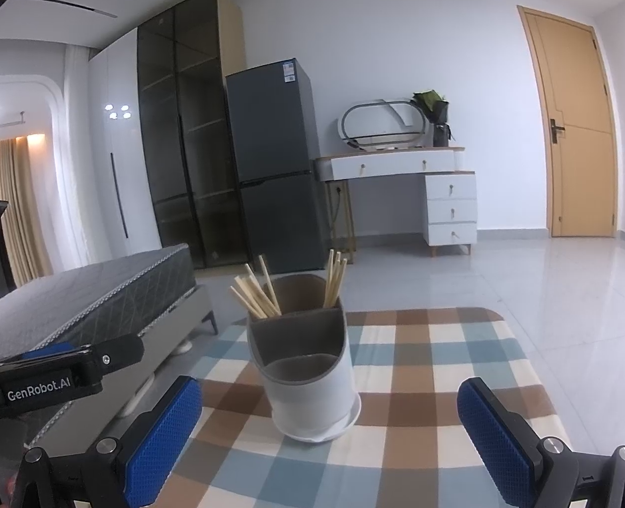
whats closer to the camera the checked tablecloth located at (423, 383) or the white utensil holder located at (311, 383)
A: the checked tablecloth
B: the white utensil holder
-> B
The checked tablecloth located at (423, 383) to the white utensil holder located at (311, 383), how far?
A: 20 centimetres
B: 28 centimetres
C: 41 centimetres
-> A
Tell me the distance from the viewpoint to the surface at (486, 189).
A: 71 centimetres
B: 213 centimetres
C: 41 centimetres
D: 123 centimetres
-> B
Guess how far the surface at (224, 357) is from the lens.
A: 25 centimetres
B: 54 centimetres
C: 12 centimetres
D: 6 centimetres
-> B
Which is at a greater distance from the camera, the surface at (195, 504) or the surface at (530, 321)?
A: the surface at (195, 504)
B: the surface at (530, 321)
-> B
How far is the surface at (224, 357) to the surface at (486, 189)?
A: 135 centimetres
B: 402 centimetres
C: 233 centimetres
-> C
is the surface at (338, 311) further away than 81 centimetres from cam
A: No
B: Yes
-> A
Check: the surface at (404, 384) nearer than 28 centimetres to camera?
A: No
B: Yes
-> A
